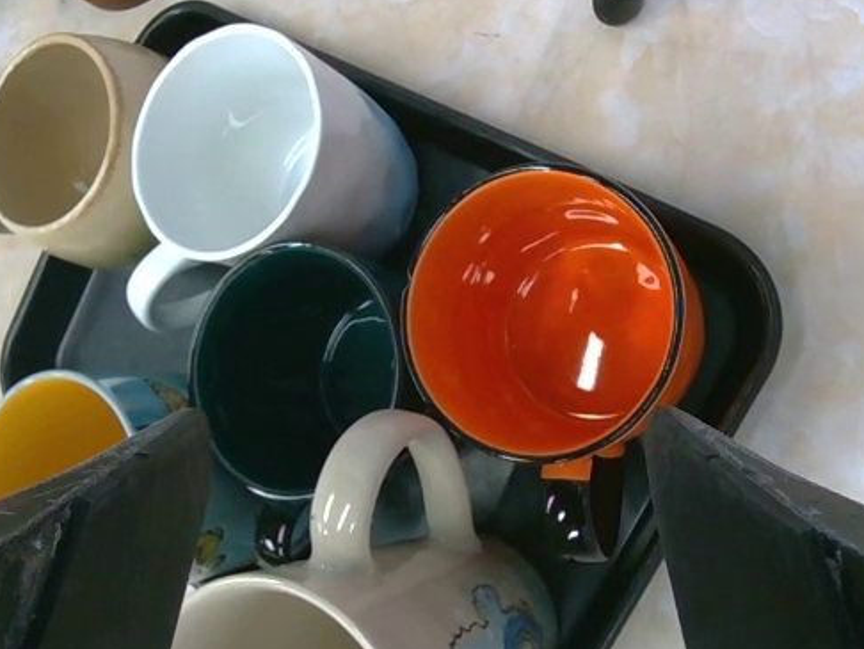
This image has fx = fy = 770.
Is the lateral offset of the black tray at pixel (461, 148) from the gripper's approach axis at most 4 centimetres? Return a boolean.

False

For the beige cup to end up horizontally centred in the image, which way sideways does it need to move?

Right.

